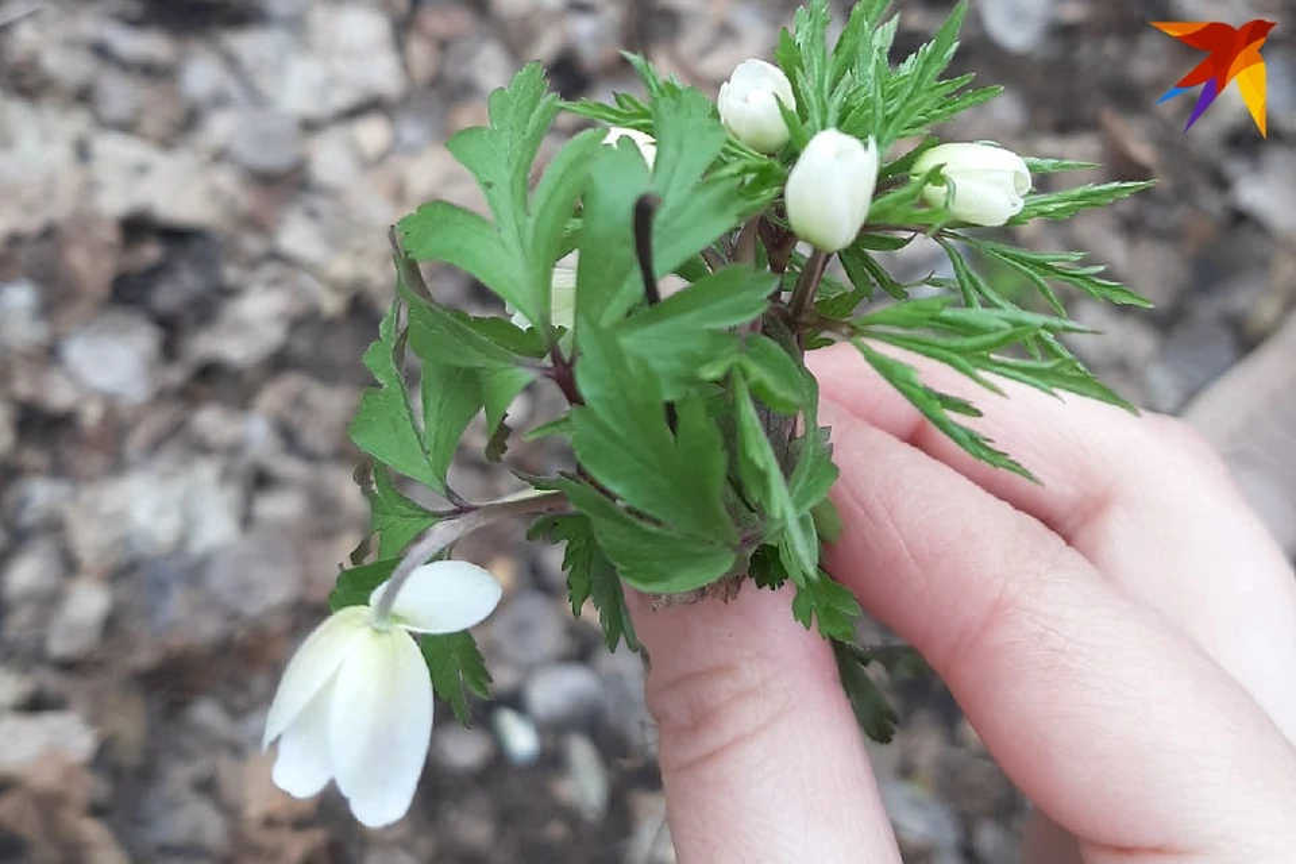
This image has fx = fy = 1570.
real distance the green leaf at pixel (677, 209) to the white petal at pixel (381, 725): 2 in
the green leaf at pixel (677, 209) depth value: 6 in
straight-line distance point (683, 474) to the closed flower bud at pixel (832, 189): 1 in
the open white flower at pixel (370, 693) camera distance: 6 in
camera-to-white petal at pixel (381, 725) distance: 6 in
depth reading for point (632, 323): 6 in
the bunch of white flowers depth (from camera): 6 in
